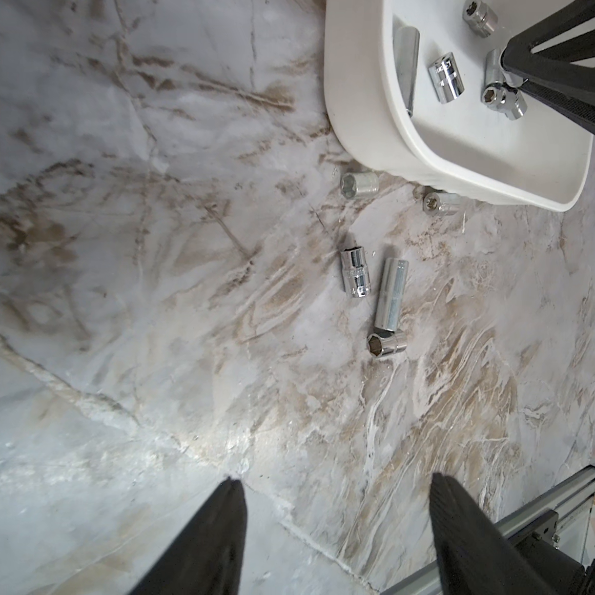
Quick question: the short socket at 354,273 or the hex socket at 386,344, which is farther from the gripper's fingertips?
hex socket

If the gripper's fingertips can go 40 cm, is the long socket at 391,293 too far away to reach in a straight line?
Nope

